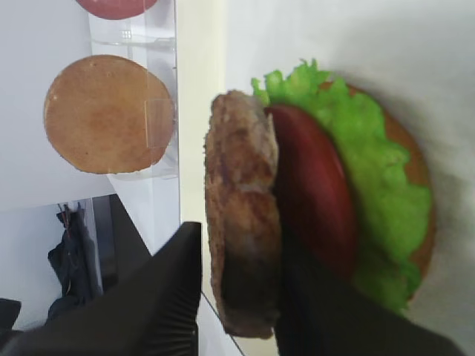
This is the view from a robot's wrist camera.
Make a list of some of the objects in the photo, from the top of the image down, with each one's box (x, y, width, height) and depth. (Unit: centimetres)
- clear plastic container: [87, 0, 93, 253]; 44.1 cm
- brown burger bun: [44, 55, 130, 119]; 27.8 cm
- green lettuce leaf: [252, 60, 180, 252]; 9.8 cm
- brown burger bun: [320, 82, 116, 194]; 10.2 cm
- red tomato slice: [266, 105, 92, 175]; 11.3 cm

